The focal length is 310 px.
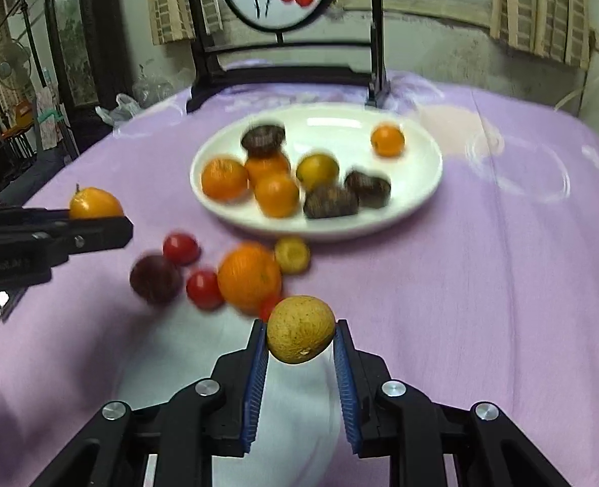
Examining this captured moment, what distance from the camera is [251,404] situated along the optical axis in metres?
0.075

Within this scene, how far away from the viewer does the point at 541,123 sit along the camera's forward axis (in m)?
0.377

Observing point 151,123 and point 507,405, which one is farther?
point 151,123

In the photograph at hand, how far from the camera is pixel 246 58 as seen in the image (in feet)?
3.700

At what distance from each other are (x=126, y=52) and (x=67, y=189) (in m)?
1.395

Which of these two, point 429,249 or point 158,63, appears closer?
point 429,249

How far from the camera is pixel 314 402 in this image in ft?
0.543

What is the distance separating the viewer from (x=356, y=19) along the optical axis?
874 millimetres

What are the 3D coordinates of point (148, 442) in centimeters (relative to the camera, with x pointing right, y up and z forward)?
(-3.8, -5.0, 6.0)

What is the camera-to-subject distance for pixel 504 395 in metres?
0.146

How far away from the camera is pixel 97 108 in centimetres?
106.2

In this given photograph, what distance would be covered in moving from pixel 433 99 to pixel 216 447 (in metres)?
0.542

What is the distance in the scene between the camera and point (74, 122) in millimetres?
1456

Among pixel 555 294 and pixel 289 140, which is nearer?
pixel 555 294

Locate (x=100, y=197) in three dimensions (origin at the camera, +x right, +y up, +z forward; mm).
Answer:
(-112, 26, 150)

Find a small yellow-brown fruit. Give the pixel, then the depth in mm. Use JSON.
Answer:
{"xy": [301, 329], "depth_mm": 109}

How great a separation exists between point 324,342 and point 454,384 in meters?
0.109

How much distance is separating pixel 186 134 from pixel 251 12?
0.267 m
